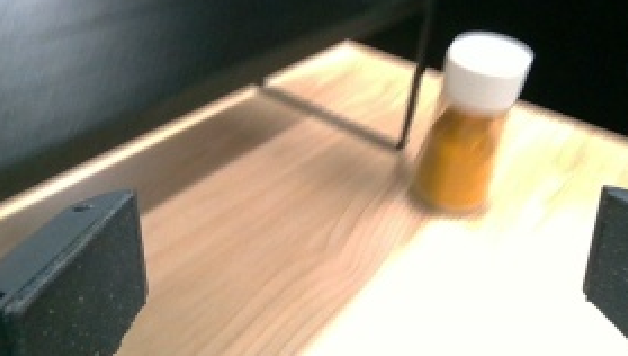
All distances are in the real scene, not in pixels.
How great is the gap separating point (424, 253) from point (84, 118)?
0.275 metres

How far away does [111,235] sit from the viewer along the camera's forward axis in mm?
82

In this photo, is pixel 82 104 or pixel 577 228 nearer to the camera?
pixel 82 104

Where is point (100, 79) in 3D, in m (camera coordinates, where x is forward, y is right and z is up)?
(0.234, -0.103, 0.047)

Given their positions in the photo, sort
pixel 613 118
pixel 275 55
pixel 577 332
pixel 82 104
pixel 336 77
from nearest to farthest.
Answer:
pixel 82 104
pixel 275 55
pixel 577 332
pixel 336 77
pixel 613 118

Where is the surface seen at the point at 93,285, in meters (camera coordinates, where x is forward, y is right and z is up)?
(0.076, -0.035, -0.017)

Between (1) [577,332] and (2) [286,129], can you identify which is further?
(2) [286,129]

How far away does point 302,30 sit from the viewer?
295 millimetres

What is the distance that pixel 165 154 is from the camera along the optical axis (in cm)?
46.8

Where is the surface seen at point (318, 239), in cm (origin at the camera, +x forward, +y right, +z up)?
(39.3, 0.4, -5.0)

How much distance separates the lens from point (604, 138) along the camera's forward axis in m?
0.560

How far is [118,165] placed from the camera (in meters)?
0.447

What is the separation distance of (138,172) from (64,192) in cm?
6.4

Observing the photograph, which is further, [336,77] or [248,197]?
[336,77]

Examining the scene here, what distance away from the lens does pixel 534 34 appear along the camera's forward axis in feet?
2.998

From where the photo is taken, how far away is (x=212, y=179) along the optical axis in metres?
0.443

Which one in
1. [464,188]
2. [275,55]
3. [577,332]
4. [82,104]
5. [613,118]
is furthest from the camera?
[613,118]

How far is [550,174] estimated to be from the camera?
0.494m

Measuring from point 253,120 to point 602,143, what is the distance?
1.286 ft

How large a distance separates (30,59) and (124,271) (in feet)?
0.676

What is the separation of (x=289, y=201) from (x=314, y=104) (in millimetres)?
176

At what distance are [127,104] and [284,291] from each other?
0.603 feet

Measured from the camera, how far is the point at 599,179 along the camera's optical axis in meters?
0.493
